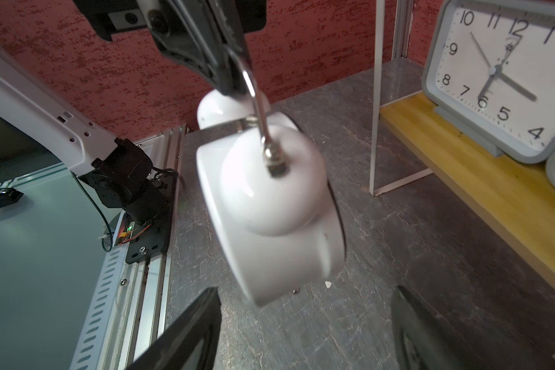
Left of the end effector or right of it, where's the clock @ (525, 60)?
right
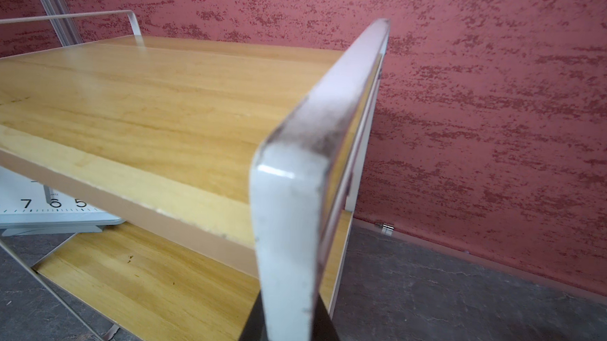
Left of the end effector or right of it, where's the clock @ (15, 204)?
left
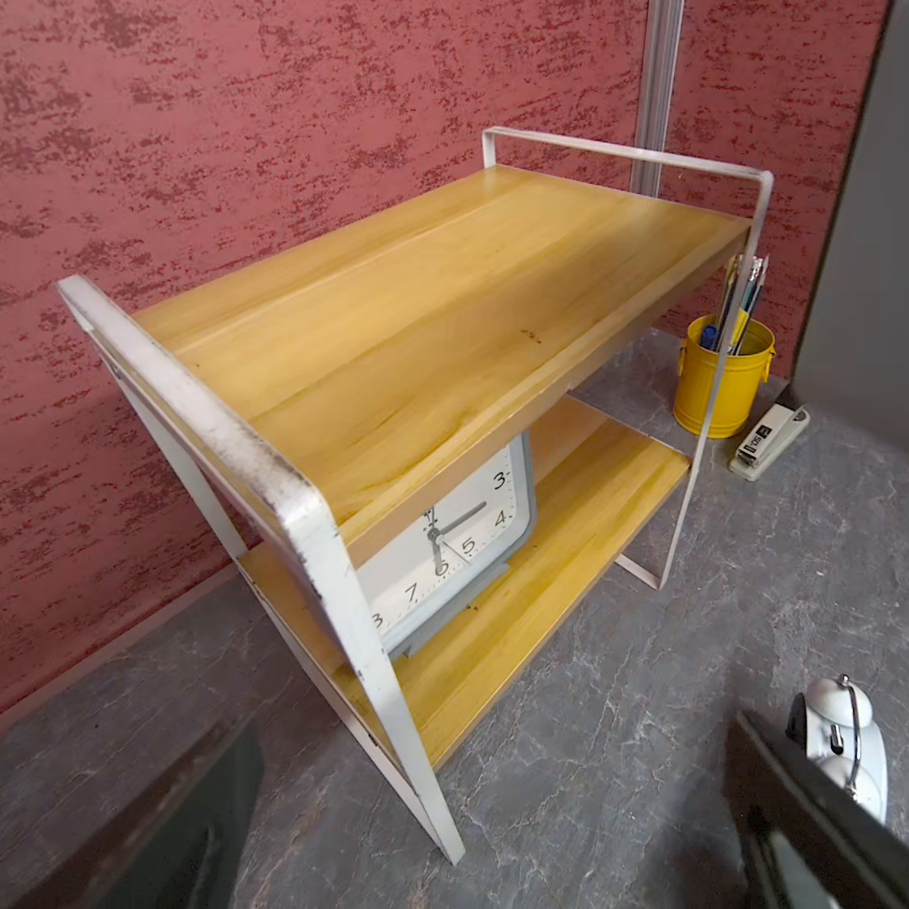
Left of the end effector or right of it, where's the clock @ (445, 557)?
left
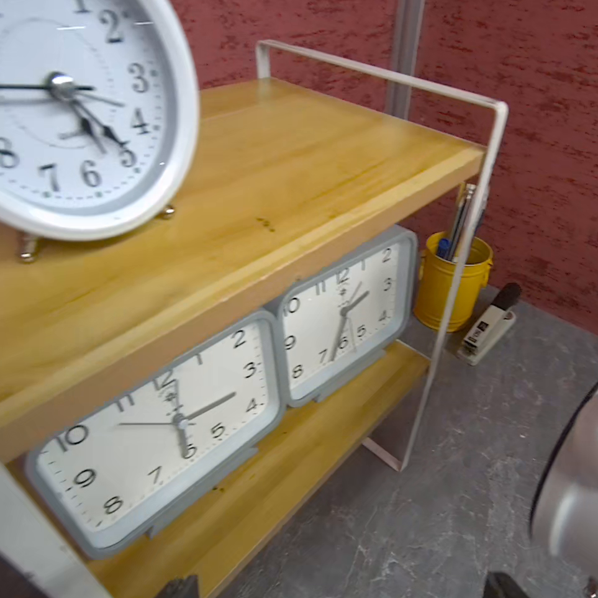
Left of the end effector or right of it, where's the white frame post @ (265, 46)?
left
